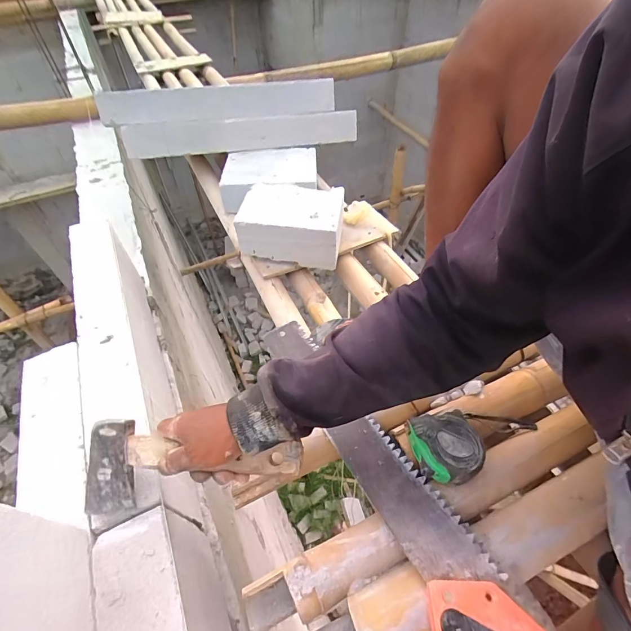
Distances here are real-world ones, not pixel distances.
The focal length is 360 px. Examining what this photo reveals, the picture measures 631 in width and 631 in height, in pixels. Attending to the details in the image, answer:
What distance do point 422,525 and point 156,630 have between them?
272 millimetres

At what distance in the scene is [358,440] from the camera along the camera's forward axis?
453 millimetres

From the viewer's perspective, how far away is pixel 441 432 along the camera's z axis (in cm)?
42.5

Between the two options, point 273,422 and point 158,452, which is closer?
point 273,422

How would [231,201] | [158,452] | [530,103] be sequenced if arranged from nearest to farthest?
[530,103] → [158,452] → [231,201]

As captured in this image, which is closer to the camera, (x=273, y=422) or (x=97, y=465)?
(x=273, y=422)

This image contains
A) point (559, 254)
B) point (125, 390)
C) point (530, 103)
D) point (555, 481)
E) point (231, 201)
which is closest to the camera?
point (559, 254)

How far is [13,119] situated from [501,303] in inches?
67.74

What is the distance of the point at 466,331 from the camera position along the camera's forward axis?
32.6cm

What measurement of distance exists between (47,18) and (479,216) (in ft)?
7.719

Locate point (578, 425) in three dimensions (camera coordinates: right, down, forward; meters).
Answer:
(0.348, 0.146, 0.471)

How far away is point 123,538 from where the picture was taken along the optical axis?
37.3cm

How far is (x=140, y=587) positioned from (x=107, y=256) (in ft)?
1.673

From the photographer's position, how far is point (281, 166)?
849 mm

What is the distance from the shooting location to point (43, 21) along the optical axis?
1602 mm

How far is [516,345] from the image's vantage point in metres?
0.337

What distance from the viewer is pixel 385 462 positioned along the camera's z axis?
429 millimetres

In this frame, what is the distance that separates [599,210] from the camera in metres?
0.194

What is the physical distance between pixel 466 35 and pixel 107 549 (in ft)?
1.951

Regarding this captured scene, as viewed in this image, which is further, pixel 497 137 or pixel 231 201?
pixel 231 201

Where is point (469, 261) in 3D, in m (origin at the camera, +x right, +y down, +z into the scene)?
(0.124, -0.044, 0.287)

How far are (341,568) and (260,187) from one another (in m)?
0.654

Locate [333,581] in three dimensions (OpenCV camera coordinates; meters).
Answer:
(0.018, 0.273, 0.366)
